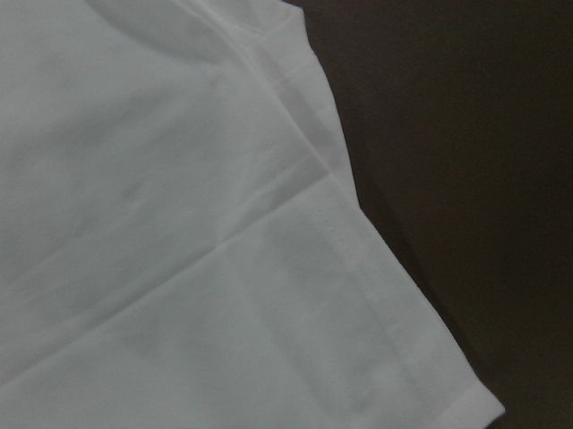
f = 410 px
Q: Tell me if the spot at x=542, y=145 is nearer to the camera than 10 cm.
[A] Yes
[B] No
A: [B] No
Q: How much distance separates the camera from the spot at x=125, y=43?
[A] 20.2 cm
[B] 10.8 cm
A: [A] 20.2 cm
Q: So how far away from us is the spot at x=343, y=243 in this picture?
[A] 11.9 cm
[B] 18.6 cm
[C] 7.7 cm
A: [B] 18.6 cm
Q: how far away is the spot at x=229, y=255 from the camera in this shot
[A] 5.4 cm
[B] 2.9 cm
[C] 19.2 cm
[D] 10.2 cm
A: [C] 19.2 cm
Q: Depth estimate for the spot at x=22, y=241, please.
[A] 7.6 cm
[B] 20.4 cm
[C] 12.5 cm
[D] 33.4 cm
A: [B] 20.4 cm
Q: what is distance of the spot at x=180, y=340 to the camera
[A] 52.1 cm
[B] 19.3 cm
[C] 31.7 cm
[D] 85.6 cm
A: [B] 19.3 cm
